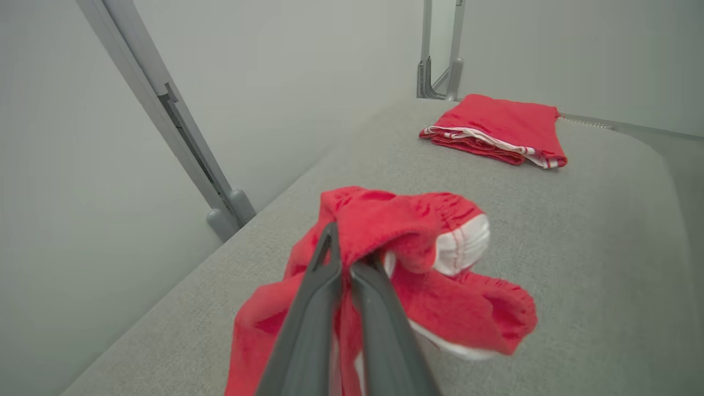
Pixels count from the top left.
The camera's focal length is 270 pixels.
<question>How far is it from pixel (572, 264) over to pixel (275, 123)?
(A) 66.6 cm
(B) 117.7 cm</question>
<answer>A</answer>
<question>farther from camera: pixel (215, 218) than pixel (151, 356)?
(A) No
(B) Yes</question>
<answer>B</answer>
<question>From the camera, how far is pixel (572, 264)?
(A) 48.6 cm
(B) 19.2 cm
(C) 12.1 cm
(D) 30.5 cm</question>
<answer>D</answer>
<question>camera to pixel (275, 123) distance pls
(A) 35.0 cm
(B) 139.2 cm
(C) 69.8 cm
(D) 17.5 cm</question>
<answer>C</answer>
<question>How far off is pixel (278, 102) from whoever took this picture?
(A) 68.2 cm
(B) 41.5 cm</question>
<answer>A</answer>
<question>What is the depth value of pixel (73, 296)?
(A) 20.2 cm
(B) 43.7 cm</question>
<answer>B</answer>
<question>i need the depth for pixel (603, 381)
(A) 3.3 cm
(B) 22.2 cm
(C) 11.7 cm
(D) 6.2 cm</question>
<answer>B</answer>
